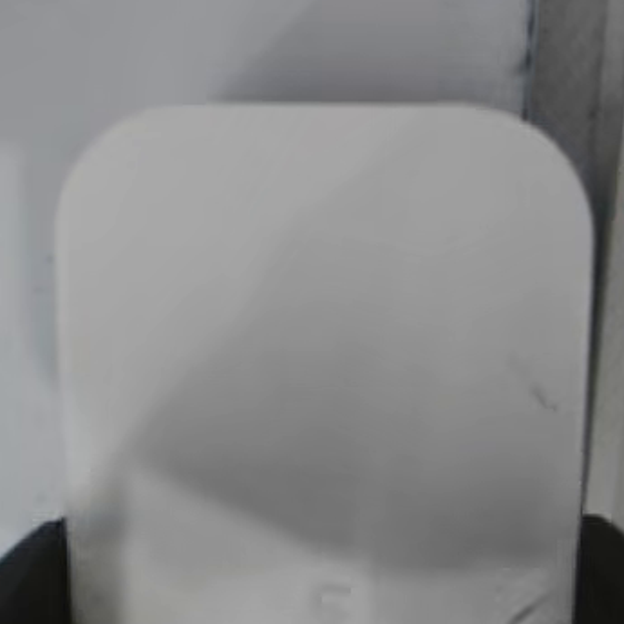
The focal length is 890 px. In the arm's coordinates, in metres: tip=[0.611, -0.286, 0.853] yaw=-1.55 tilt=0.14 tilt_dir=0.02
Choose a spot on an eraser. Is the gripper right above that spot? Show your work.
Eraser: pixel (324, 478)
Spot straight below the gripper: (317, 576)
Offset right in the image ≈ 0.001 m
Offset up in the image ≈ 0.020 m
Image right, in the arm's axes = (cos(yaw), sin(yaw)) = (cos(-1.55), sin(-1.55)) = (0.021, -1.000)
Image up, in the arm's axes = (-sin(yaw), cos(yaw)) = (1.000, 0.021)
Move = offset right × image right + offset up × image up = 0.001 × (0.021, -1.000) + 0.020 × (1.000, 0.021) = (0.020, -0.001) m
Target = tip + move = (0.611, -0.286) + (0.020, -0.001) = (0.631, -0.287) m
Length of the move = √(0.020² + (-0.001)²) = 0.02002 m
Lined up (within 0.02 m)? 0.02002 ≥ 0.02, so no
